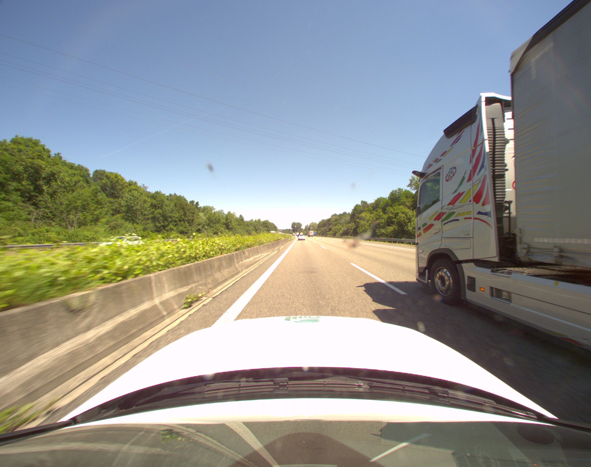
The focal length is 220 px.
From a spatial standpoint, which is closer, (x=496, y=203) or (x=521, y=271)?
(x=521, y=271)

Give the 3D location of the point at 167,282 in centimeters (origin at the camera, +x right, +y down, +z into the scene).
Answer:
(-268, 101, 448)

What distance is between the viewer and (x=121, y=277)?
363 centimetres

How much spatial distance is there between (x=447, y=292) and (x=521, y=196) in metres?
2.34

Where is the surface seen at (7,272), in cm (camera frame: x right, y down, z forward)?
(-327, 45, 247)

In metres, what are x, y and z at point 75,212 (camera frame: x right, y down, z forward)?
(-34.16, -3.00, 33.69)

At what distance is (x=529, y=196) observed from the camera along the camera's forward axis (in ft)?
9.65

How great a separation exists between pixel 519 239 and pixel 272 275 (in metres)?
6.84

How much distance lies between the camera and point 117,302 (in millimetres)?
3304

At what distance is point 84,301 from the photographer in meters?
2.81

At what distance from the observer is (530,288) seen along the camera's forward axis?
2.89 meters

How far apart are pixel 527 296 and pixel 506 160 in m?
1.94

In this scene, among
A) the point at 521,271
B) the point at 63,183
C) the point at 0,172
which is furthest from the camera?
the point at 63,183

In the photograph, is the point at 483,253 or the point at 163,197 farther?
the point at 163,197

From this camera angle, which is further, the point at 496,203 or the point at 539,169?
the point at 496,203

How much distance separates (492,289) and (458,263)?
80cm

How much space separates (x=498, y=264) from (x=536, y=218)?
0.85m

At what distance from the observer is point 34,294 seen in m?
2.42

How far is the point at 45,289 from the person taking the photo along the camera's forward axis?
253 centimetres

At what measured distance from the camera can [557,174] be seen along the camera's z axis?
9.34 ft

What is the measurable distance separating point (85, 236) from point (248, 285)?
30.8 meters

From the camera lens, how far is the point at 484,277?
375cm

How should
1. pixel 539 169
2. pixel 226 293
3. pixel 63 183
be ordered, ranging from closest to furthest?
1. pixel 539 169
2. pixel 226 293
3. pixel 63 183
